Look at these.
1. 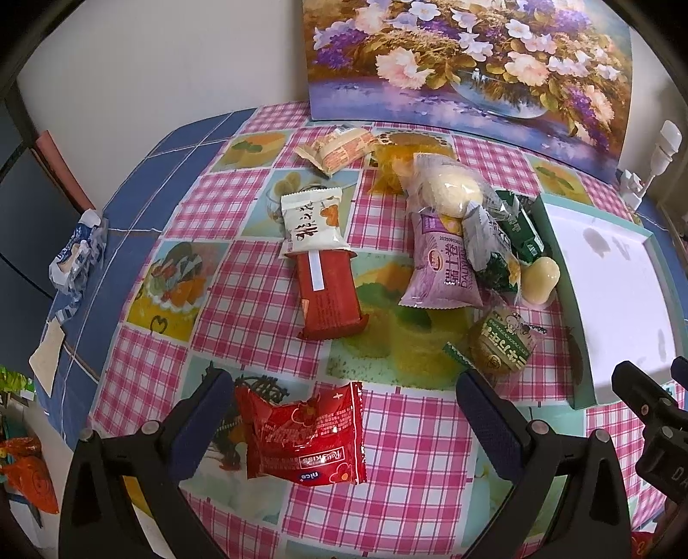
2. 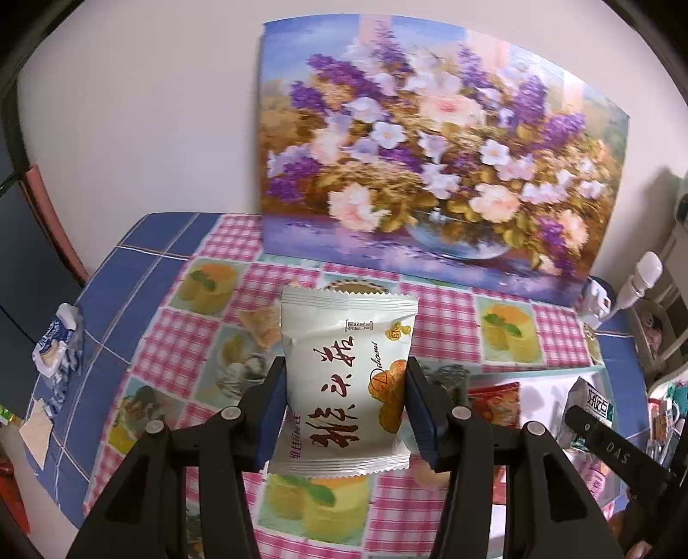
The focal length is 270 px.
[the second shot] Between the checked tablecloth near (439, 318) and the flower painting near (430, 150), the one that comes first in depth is the flower painting.
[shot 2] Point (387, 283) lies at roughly 39.9 cm from the camera.
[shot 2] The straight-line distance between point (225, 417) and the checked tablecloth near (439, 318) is 33.8 cm.
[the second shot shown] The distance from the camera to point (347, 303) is 11.6 cm.
